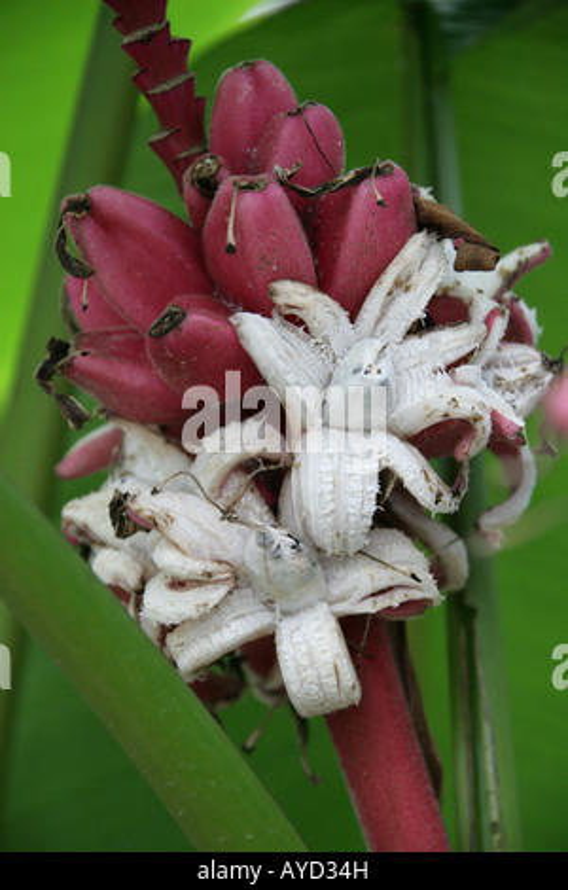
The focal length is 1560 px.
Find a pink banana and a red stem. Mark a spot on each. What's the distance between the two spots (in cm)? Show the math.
Pink banana: pixel (362, 231), depth: about 52.4 cm
Red stem: pixel (387, 756), depth: about 54.7 cm
Offset in the image plane: about 18.1 cm
Depth offset = 54.7 - 52.4 = 2.3 cm
Straight-line distance = sqrt(offset in the image plane^2 + depth offset^2) = sqrt(18.1^2 + 2.3^2) = 18.2 cm
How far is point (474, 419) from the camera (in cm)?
51.3
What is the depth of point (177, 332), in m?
0.51
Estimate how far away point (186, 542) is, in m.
0.52
